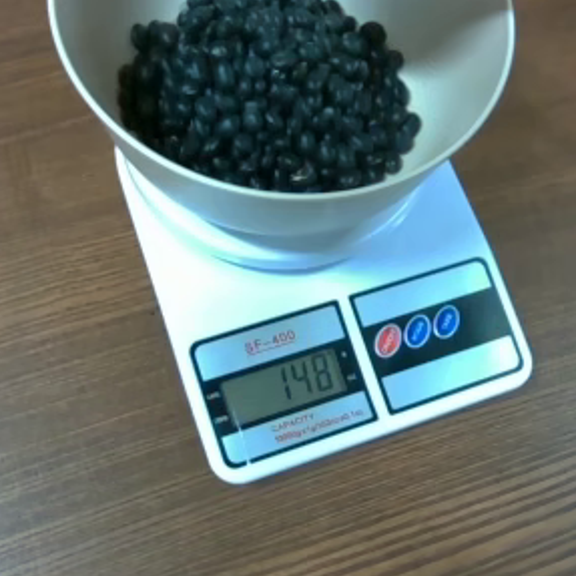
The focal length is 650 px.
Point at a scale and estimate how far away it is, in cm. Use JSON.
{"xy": [344, 336], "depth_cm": 28.6}
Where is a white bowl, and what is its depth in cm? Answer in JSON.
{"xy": [452, 31], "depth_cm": 27.5}
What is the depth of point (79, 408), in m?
0.285
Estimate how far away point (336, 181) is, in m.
0.271
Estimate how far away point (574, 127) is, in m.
0.357
